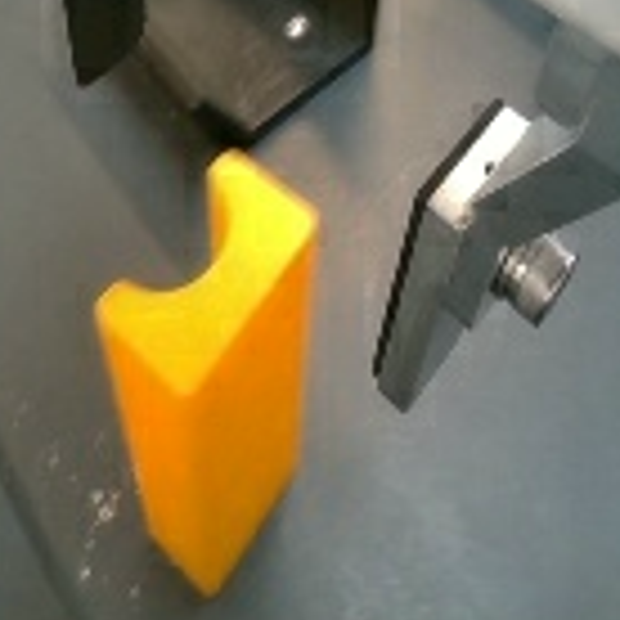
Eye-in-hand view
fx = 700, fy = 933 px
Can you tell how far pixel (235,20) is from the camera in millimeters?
Looks like 341mm.

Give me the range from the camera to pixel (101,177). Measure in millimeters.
I'd estimate 302mm.

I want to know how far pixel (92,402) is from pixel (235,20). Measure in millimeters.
It's about 164mm.

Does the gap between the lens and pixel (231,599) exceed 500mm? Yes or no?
no

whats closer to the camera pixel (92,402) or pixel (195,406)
Pixel (195,406) is nearer.

